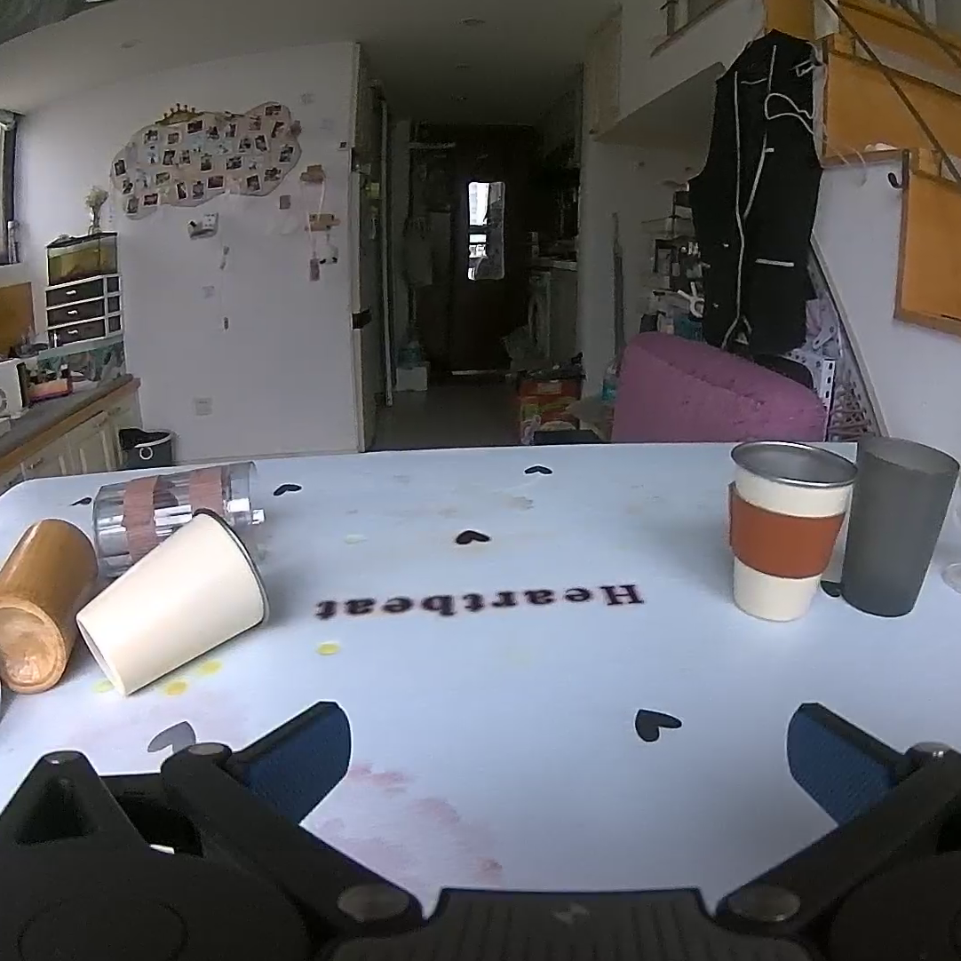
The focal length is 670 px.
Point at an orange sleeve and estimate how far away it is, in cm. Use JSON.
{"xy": [789, 528], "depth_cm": 39.1}
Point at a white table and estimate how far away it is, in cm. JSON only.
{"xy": [527, 662], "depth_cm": 38.3}
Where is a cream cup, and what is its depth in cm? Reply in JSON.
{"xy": [171, 604], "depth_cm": 32.6}
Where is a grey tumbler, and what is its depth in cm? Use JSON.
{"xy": [895, 524], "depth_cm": 40.4}
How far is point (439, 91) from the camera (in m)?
3.182
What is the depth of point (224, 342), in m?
2.606
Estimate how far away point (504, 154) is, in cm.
417.0
